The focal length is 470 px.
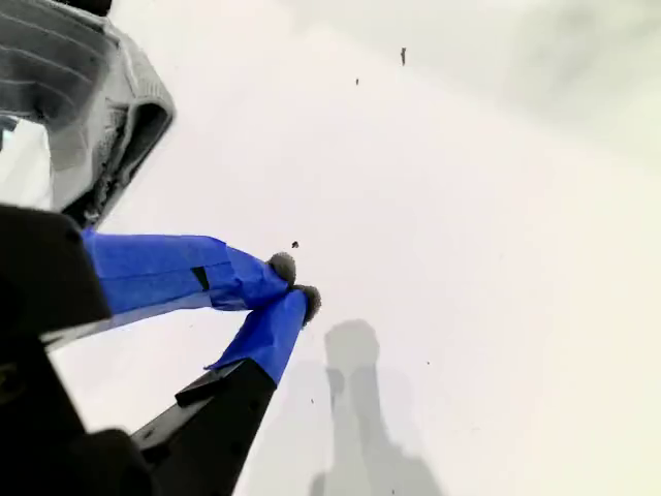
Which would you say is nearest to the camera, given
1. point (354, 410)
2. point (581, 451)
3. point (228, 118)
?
point (581, 451)

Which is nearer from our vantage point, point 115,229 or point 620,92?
point 620,92

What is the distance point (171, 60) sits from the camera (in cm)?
35.7

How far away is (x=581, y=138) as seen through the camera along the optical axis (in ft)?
0.430

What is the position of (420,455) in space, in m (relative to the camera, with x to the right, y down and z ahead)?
(0.024, 0.059, 0.132)

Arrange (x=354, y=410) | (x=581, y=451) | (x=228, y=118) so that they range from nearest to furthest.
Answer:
(x=581, y=451) < (x=354, y=410) < (x=228, y=118)

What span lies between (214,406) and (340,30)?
19.7 centimetres

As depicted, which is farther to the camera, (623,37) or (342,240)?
(342,240)

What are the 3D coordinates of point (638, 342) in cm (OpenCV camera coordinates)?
(7.0, 2.2, 10.8)

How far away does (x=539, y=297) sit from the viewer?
0.411 ft

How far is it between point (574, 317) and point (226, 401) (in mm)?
87

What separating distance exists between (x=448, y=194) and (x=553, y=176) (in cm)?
3.2

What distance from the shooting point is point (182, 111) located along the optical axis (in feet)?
1.020

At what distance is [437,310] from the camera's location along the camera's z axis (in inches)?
5.63

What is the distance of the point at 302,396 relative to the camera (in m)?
0.165

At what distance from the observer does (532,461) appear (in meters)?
0.114

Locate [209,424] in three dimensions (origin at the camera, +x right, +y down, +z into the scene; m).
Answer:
(-0.023, 0.032, 0.086)

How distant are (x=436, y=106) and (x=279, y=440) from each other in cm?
13.2

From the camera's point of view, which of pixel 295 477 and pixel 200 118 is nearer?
pixel 295 477

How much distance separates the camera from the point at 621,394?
0.107 metres

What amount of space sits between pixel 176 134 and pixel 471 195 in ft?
0.723

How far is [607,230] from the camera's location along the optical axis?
0.393 feet

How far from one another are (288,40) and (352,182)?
0.118m
